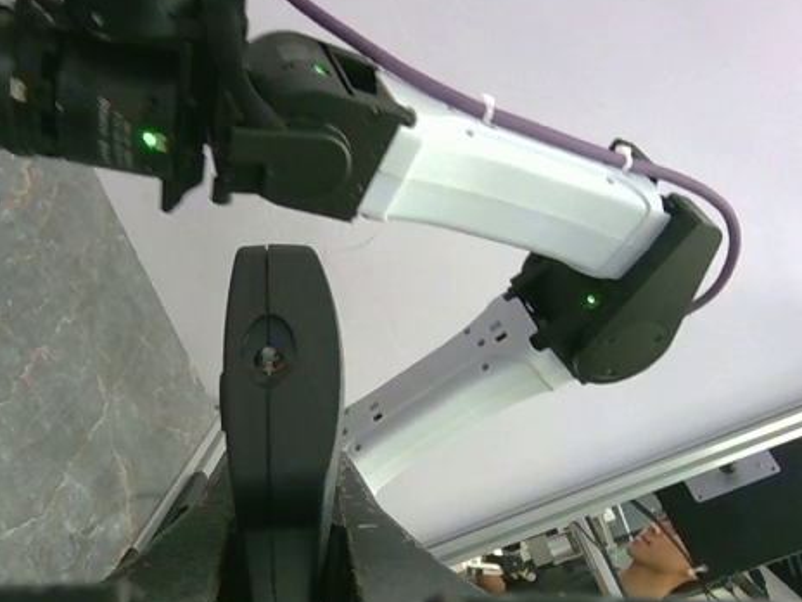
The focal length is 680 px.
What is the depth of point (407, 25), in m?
0.74
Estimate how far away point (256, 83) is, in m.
0.28
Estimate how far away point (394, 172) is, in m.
0.31
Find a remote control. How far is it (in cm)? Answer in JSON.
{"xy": [282, 395], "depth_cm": 7.9}
